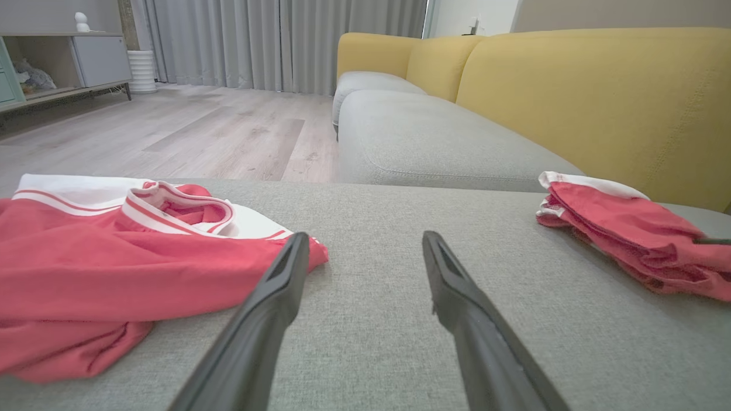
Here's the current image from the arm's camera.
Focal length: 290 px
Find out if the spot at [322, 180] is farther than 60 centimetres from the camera Yes
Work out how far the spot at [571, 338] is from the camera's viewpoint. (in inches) Maybe 7.3 inches.
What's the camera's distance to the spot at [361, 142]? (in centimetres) It's roughly 71.1 centimetres from the lens.
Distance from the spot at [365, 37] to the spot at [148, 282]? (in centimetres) About 294.9 centimetres.
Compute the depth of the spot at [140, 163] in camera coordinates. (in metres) Maybe 1.264 metres.
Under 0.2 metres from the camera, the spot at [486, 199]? No
